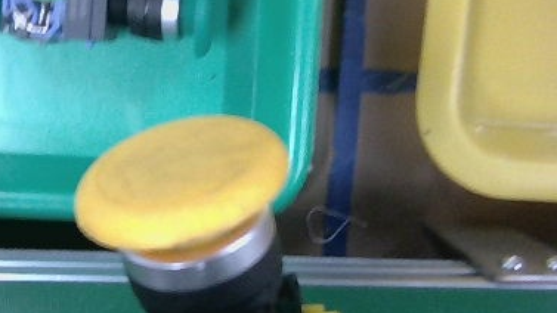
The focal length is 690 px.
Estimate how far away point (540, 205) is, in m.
0.28
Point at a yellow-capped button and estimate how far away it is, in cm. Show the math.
Pixel: (188, 180)
Edges: (76, 210), (286, 158)
Size in the image = sqrt((286 - 76)^2 + (210 - 158)^2) = 216 px
Physical size ≈ 4.1 cm
Distance = focal length * physical size / size in the image = 690 * 4.1 / 216 = 13.1 cm
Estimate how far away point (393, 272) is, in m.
0.23
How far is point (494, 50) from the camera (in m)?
0.27
